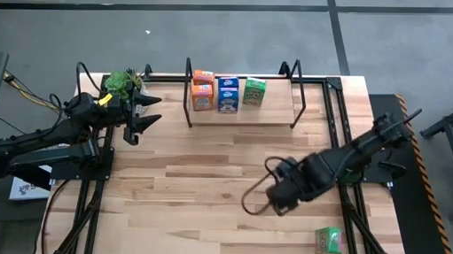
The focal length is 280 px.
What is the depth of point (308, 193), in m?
0.602
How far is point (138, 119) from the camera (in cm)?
75.9
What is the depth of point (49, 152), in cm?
85.3
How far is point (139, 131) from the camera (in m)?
0.772
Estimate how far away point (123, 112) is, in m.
0.765
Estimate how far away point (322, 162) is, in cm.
57.1
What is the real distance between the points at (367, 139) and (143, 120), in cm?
54.3
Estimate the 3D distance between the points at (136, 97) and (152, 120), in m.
0.079
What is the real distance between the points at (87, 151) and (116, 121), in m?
0.209
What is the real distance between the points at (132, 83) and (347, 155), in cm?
58.0
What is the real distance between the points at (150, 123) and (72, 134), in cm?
21.5
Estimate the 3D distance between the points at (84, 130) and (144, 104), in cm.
17.5
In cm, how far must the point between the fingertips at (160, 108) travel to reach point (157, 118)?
3.1
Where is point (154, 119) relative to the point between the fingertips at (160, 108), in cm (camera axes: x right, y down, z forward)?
-1.5, 3.2, -1.1
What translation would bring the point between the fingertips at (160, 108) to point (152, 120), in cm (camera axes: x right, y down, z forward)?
-2.2, 3.4, -1.2
